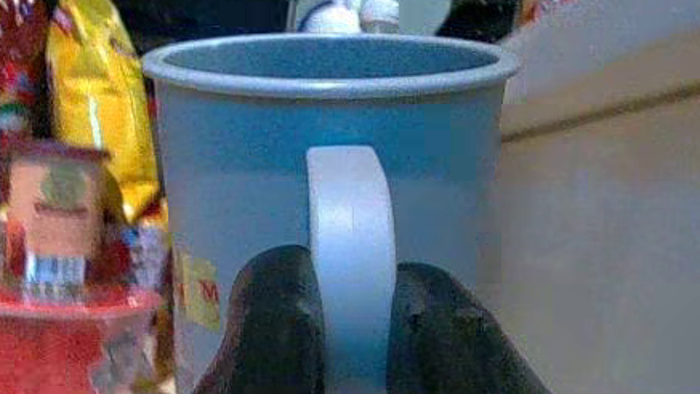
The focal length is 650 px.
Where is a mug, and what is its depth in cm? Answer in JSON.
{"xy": [345, 146], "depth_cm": 12.2}
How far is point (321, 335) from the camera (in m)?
0.076
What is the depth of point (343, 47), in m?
0.198
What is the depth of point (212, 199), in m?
0.143
